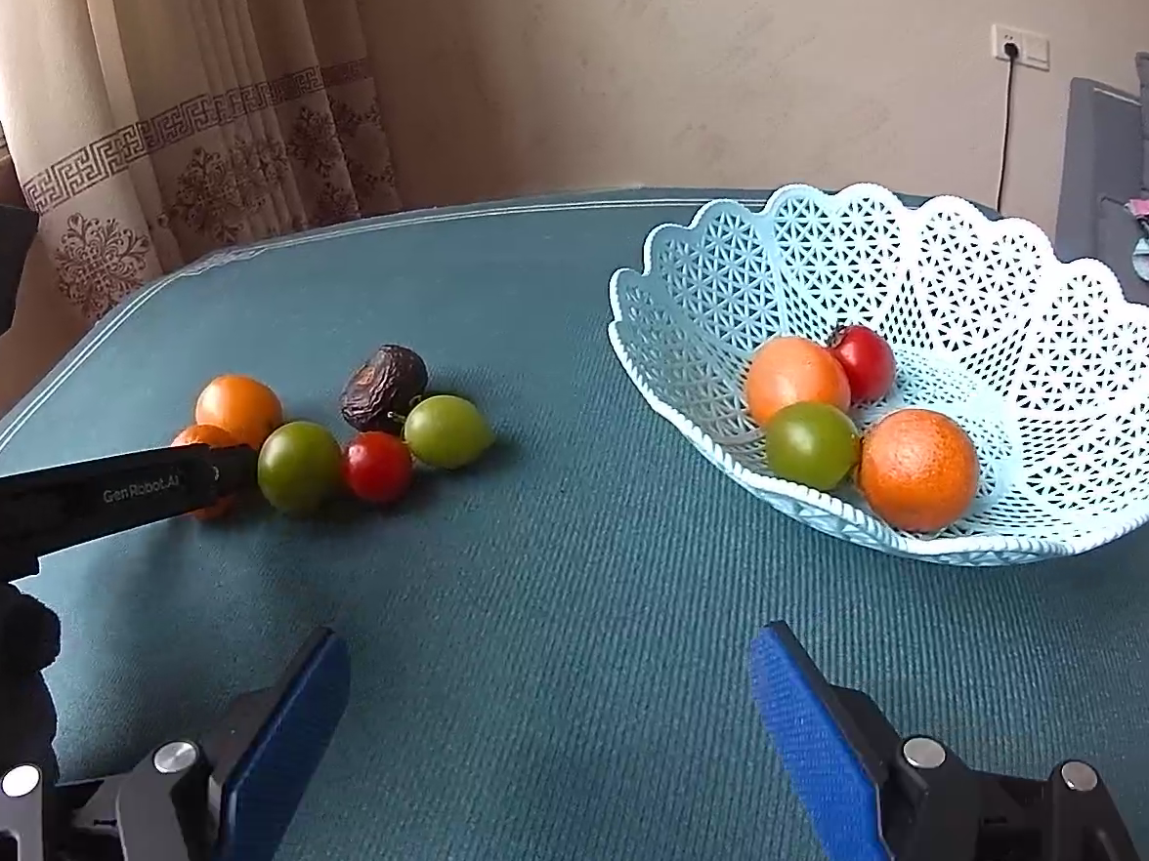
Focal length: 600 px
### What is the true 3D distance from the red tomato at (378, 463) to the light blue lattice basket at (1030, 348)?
27.1cm or so.

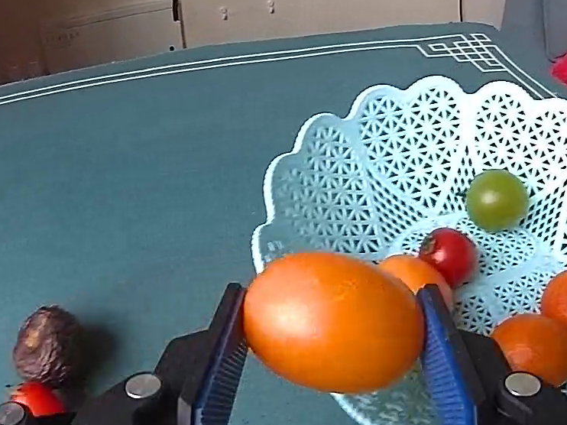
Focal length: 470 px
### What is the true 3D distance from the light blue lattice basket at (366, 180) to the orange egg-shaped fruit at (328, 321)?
16.2cm or so.

